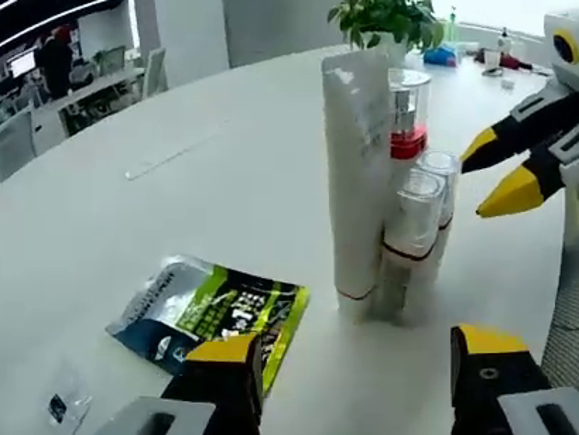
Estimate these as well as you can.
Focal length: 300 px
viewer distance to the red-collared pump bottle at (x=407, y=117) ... 16.6 cm
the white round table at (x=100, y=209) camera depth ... 40.3 cm
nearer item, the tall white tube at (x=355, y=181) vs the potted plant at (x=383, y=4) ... the tall white tube
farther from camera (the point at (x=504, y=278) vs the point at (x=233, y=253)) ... the point at (x=233, y=253)
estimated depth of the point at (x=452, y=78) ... 76.4 cm
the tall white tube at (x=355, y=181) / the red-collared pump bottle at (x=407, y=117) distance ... 6.6 cm
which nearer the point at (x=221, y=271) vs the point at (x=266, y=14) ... the point at (x=221, y=271)
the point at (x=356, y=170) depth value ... 13.4 cm
